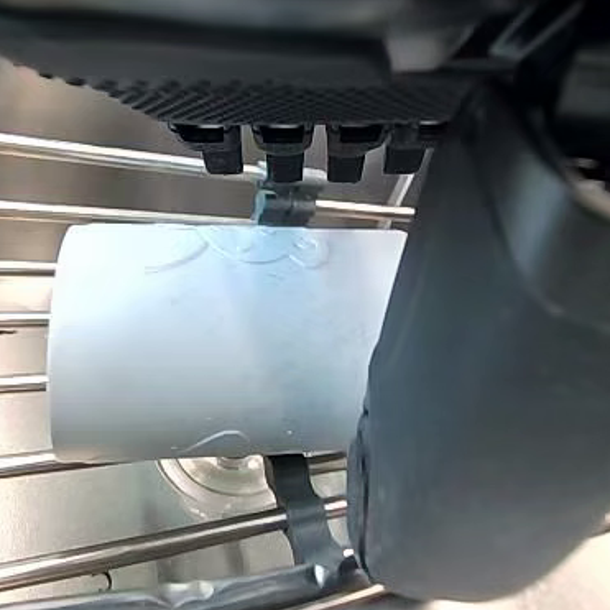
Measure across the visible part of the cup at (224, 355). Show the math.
Physical size: about 6.8 cm
Edges: (224, 456), (226, 226)
Size in pixels = sqrt((226 - 224)^2 + (456 - 226)^2) = 230 px
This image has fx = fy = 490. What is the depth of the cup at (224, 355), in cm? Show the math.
Distance = focal length * physical size / size in pixels = 490 * 6.8 / 230 = 14.5 cm
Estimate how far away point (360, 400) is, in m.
0.14
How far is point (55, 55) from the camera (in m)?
0.05
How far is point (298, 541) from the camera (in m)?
0.12
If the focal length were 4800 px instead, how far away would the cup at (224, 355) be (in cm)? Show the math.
Distance = focal length * physical size / size in pixels = 4800 * 6.8 / 230 = 141.9 cm
